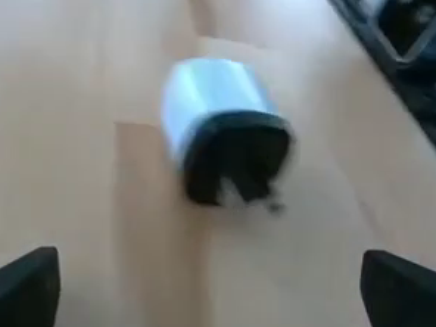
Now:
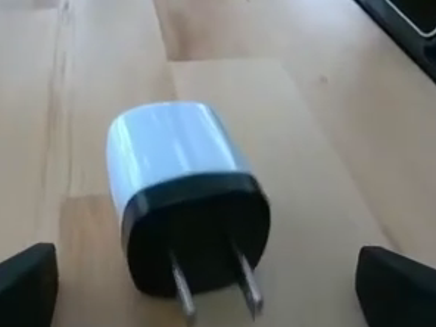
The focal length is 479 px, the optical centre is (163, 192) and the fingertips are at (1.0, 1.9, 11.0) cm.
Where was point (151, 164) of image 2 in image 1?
[211, 98]
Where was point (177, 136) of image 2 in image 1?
[230, 82]
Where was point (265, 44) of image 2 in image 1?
[274, 38]
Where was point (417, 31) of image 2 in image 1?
[393, 56]
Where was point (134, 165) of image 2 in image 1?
[197, 97]
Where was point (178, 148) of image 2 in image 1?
[231, 90]
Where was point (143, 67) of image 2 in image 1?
[176, 33]
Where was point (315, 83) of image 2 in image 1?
[310, 79]
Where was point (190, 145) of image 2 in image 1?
[239, 90]
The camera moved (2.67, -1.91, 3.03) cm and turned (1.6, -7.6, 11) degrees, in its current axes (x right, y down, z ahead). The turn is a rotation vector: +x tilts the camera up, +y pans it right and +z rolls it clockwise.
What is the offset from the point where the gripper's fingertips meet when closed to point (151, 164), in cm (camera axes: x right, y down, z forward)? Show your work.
In image 1: (211, 98)
Lens distortion: small
Without the rotation = (211, 98) rotated by (-1.6, 7.6, -11) degrees = (258, 96)
Shift in x = 258 - 151 = 107 px
Pixels from centre = 258 - 163 = 95 px
Depth = (focal length · move right - pixels from centre · move ahead) / shift = (479 · 2.67 - 95 · 3.03) / 107 = (1278.93 - 287.85) / 107 = 991.08 / 107 = 9.3 cm
Right of the camera = (x - centre x) · depth / focal length = (151 - 163) · 9.3 / 479 = -0.2 cm
Down from the camera = (y - centre y) · depth / focal length = (164 - 192) · 9.3 / 479 = -0.5 cm
From the fingertips = (right, down, depth) - fingertips = (-0.2, -0.5, 9.3) - (1.0, 1.9, 11.0) = (-1.2, -2.4, -1.7) cm
Between the fingers? no
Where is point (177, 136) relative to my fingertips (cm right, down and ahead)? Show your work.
In image 1: (230, 82)
Lens distortion: small
Without the rotation = (230, 82) rotated by (-1.6, 7.6, -11) degrees = (274, 76)
Shift in x = 274 - 177 = 97 px
Pixels from centre = 274 - 163 = 111 px
Depth = (focal length · move right - pixels from centre · move ahead) / shift = (479 · 2.67 - 111 · 3.03) / 97 = (1278.93 - 336.33) / 97 = 942.6 / 97 = 9.7 cm
Right of the camera = (x - centre x) · depth / focal length = (177 - 163) · 9.7 / 479 = 0.3 cm
Down from the camera = (y - centre y) · depth / focal length = (136 - 192) · 9.7 / 479 = -1.1 cm
From the fingertips = (right, down, depth) - fingertips = (0.3, -1.1, 9.7) - (1.0, 1.9, 11.0) = (-0.7, -3.0, -1.3) cm
Between the fingers? no
